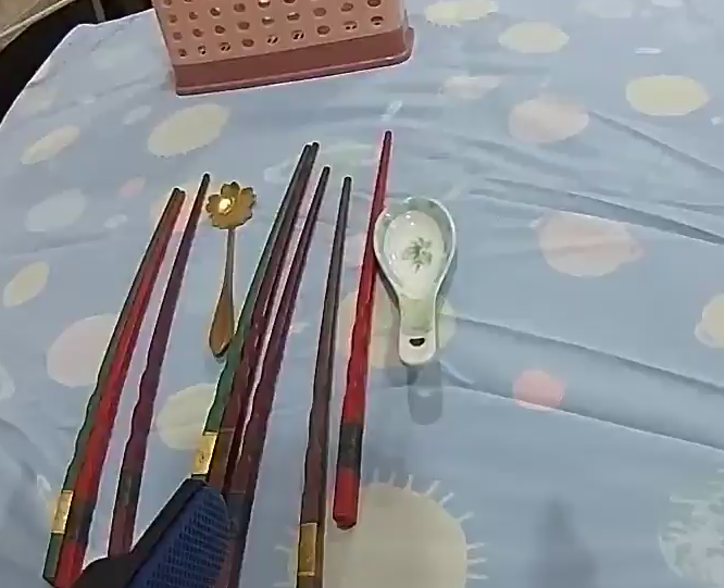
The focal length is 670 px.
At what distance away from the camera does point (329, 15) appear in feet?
1.451

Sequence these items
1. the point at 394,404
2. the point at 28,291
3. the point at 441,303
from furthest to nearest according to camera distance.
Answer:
the point at 28,291 > the point at 441,303 > the point at 394,404

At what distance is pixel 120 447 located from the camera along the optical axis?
268mm

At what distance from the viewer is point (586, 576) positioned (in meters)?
0.191

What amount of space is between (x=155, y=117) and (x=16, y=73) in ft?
1.307

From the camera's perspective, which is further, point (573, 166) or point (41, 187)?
point (41, 187)

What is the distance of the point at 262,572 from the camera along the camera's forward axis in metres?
0.217

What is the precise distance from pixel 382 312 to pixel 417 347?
0.091 feet

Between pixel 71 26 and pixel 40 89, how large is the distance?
221 mm

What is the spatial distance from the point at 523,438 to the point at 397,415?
4.8 centimetres

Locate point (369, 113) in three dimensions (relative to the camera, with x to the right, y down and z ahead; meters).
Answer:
(0.002, -0.113, 0.414)

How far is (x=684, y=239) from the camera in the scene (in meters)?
0.284

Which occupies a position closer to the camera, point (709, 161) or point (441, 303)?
point (441, 303)

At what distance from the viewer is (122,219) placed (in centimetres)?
38.8

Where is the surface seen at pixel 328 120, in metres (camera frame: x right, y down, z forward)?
(-0.023, -0.109, 0.418)

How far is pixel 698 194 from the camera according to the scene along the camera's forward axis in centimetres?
30.4

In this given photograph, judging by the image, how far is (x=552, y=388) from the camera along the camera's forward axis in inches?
9.59

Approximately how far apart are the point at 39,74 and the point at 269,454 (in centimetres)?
55.3

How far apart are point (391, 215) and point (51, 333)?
18.8 centimetres

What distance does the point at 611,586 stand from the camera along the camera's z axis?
186mm

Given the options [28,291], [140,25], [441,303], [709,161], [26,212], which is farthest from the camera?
[140,25]

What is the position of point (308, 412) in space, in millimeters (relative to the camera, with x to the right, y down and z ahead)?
(-22, 46, 262)

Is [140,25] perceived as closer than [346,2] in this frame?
No
